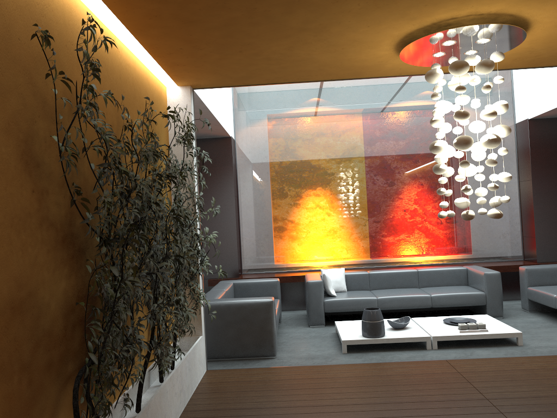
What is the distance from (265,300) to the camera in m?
5.44

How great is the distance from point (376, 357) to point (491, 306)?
2.44 m

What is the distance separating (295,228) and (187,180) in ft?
12.7

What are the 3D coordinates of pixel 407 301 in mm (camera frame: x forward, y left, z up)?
(6783, -1817, -1297)

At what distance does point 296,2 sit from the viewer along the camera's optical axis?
3.22m

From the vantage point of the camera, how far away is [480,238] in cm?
852

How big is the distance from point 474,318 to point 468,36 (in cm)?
382

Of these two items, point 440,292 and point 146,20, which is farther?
point 440,292

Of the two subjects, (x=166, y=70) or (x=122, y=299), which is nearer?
(x=122, y=299)

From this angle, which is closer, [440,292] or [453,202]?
[440,292]

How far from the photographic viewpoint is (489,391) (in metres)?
4.09

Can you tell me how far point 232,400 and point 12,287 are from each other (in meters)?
2.54

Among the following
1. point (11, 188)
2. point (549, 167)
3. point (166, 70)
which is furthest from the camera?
point (549, 167)

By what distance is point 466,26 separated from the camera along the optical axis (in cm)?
361

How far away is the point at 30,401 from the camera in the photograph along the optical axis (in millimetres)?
2233

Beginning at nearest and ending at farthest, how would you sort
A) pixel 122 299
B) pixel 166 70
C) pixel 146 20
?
pixel 122 299 < pixel 146 20 < pixel 166 70

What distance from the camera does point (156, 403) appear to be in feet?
10.9

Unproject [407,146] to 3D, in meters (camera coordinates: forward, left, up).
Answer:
(8.59, -2.29, 1.11)

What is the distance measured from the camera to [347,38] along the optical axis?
392 centimetres

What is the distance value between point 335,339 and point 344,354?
670 millimetres

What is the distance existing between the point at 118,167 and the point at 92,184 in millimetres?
505

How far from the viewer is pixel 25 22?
93.4 inches

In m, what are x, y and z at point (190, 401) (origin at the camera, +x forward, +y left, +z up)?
(4.21, 0.77, -1.68)
